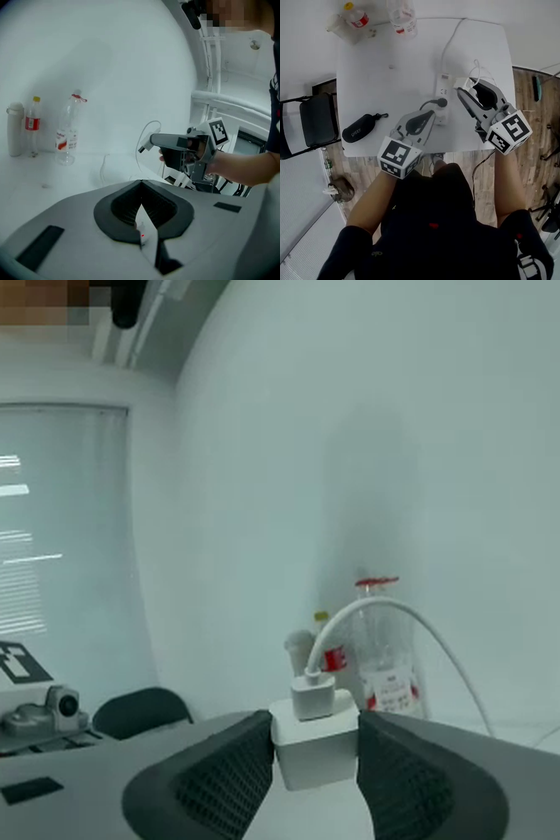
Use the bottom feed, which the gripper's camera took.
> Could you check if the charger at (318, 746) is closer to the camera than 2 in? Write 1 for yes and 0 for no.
0
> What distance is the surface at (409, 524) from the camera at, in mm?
~403 mm.
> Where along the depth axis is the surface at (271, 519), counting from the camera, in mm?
~704 mm.
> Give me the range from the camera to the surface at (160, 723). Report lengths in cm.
~101 cm.
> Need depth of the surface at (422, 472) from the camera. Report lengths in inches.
~15 in.
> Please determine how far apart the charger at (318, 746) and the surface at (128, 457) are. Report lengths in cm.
~168 cm.
